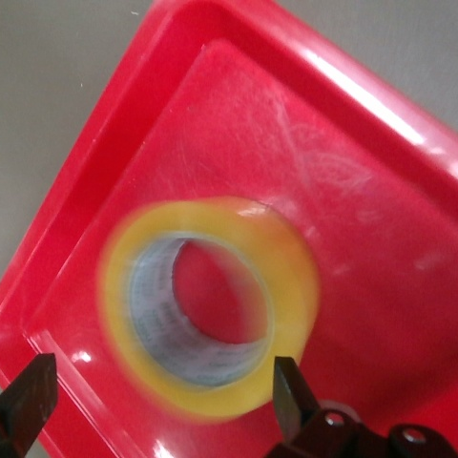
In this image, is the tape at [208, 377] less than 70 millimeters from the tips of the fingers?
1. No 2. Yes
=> 2
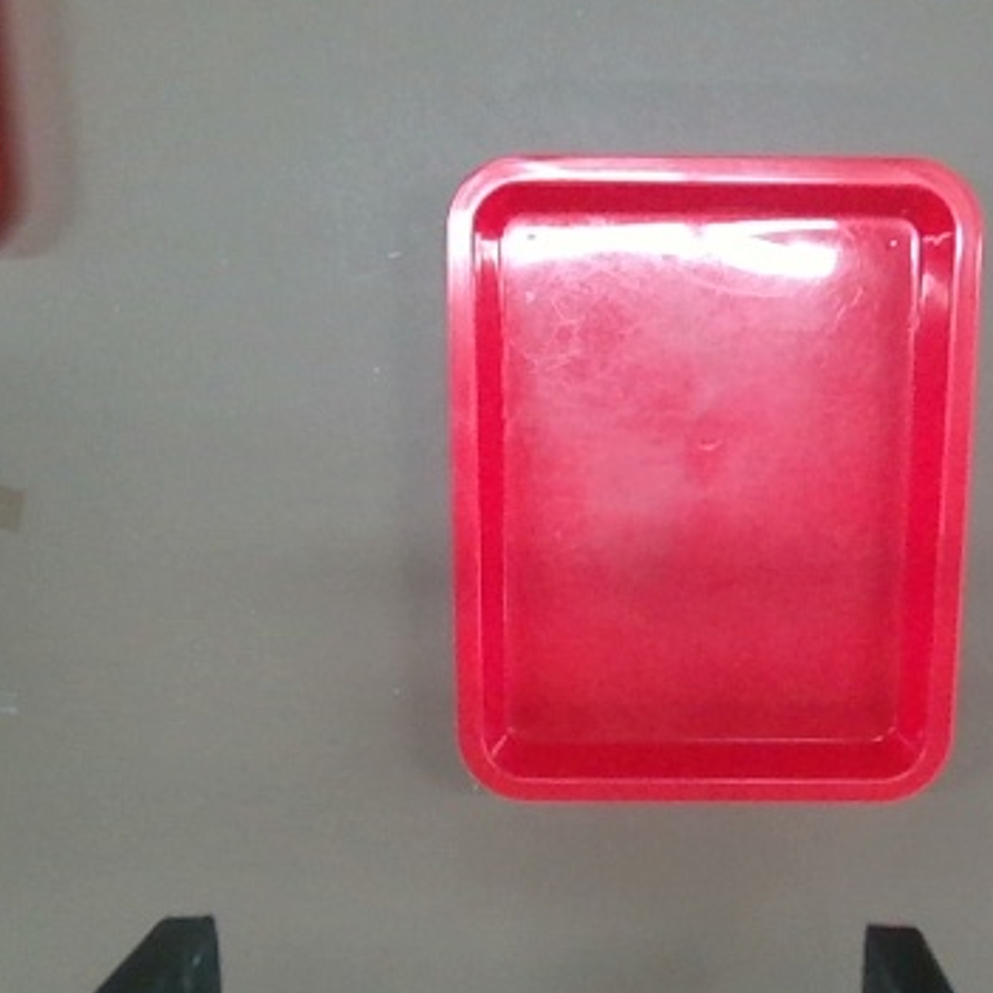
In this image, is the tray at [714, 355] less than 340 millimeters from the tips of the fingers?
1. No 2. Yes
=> 1
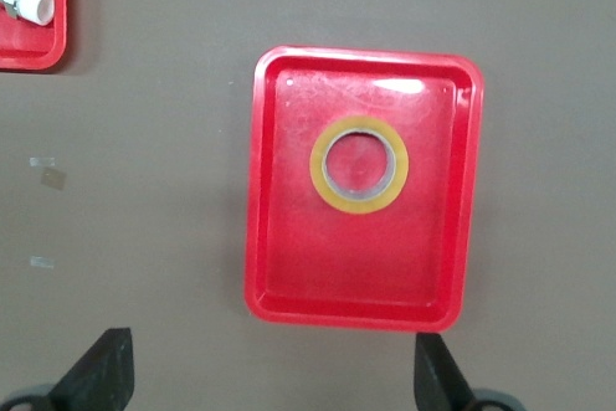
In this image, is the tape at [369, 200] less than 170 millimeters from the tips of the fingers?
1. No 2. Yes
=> 1
